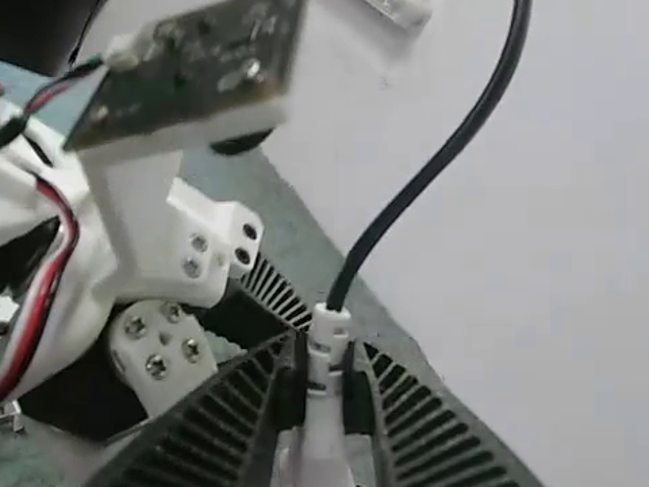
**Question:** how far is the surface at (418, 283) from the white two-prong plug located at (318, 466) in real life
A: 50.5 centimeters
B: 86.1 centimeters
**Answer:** A: 50.5 centimeters

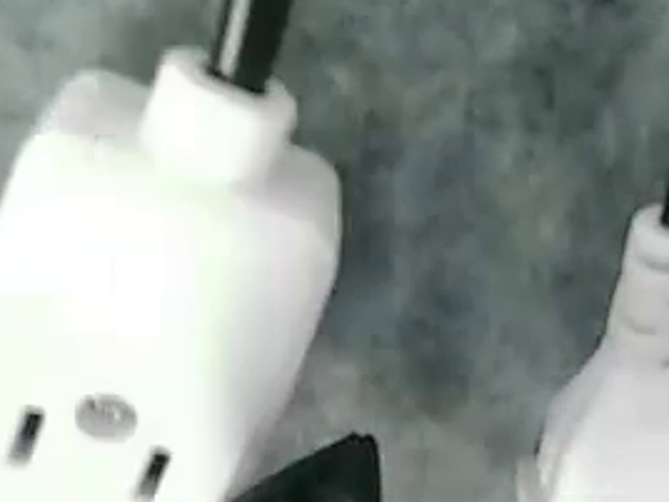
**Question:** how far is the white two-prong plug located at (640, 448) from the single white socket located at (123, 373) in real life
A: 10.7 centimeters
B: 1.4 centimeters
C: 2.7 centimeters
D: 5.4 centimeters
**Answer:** D: 5.4 centimeters

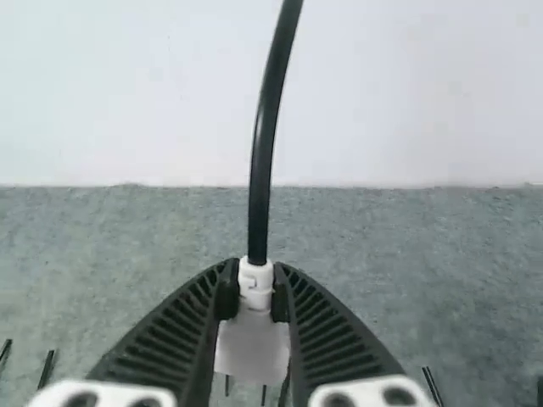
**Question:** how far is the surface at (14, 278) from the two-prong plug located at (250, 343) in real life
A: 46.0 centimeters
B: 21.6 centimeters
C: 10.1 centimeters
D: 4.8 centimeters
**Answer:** A: 46.0 centimeters

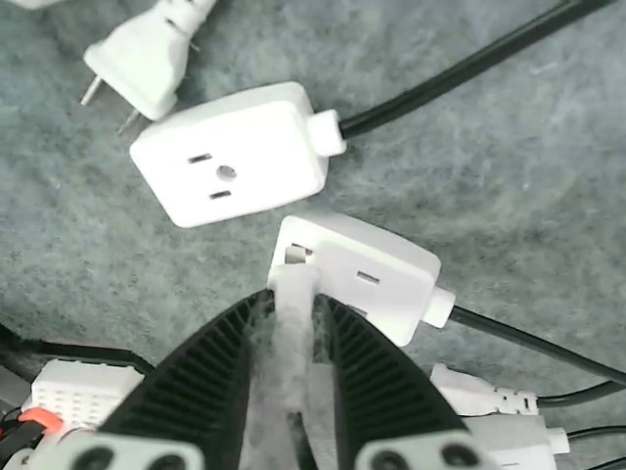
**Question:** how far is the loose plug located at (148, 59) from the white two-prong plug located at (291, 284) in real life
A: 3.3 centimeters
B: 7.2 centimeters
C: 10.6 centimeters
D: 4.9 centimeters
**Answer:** B: 7.2 centimeters

